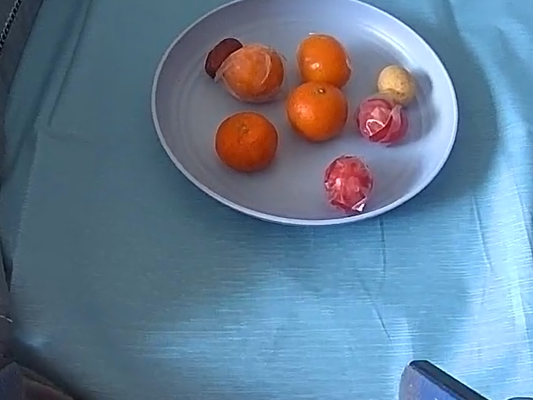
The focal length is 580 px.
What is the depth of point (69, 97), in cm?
39.3
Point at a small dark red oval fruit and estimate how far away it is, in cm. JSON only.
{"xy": [225, 47], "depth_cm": 39.0}
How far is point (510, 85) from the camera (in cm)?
38.1
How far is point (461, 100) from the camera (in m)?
0.379
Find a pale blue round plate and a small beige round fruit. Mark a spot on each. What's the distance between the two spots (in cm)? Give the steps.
Pale blue round plate: at (191, 103), depth ≈ 37.7 cm
Small beige round fruit: at (394, 82), depth ≈ 36.4 cm
Difference across the image ≈ 13.5 cm
Depth difference = 37.7 - 36.4 = 1.3 cm
Total distance = √(difference across the image² + depth difference²) = √(13.5² + 1.3²) = 13.6 cm
